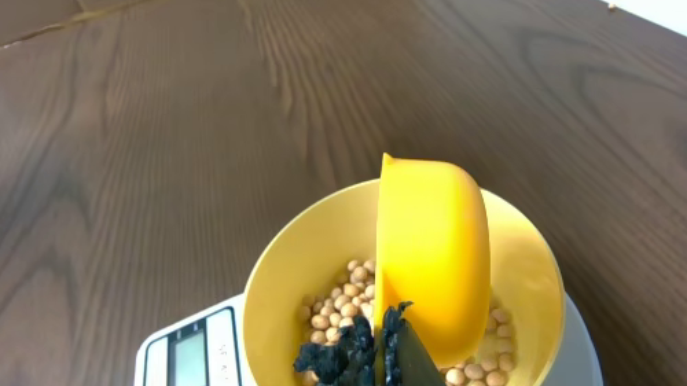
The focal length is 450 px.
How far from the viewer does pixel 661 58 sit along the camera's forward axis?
36.3 centimetres

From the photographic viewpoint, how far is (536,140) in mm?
325

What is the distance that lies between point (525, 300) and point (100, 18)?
838mm

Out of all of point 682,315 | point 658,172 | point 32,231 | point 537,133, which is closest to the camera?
point 682,315

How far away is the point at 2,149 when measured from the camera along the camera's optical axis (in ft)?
1.661

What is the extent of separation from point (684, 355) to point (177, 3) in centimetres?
78.9

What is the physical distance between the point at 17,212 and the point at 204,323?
0.272 meters

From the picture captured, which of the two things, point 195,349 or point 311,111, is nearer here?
point 195,349

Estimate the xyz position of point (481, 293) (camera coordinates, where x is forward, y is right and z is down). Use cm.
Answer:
(11.0, 3.5, 2.5)

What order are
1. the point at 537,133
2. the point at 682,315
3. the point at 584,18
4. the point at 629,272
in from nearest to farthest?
the point at 682,315 < the point at 629,272 < the point at 537,133 < the point at 584,18

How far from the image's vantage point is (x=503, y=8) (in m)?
0.488

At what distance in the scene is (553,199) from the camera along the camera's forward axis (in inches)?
11.13

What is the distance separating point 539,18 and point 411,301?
448 mm

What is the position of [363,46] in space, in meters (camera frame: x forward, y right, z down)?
(0.494, 0.023, -0.162)

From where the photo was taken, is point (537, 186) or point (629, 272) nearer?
point (629, 272)

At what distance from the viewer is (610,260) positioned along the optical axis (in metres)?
0.243

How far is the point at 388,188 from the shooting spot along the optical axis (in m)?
0.116

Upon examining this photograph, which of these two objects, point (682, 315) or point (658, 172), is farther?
point (658, 172)

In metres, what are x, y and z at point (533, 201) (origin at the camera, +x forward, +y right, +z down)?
(0.285, 0.125, 0.005)

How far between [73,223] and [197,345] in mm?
209

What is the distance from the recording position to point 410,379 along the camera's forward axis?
2.66 inches

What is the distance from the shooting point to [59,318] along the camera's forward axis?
30.8 centimetres

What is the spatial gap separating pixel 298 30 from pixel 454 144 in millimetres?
304
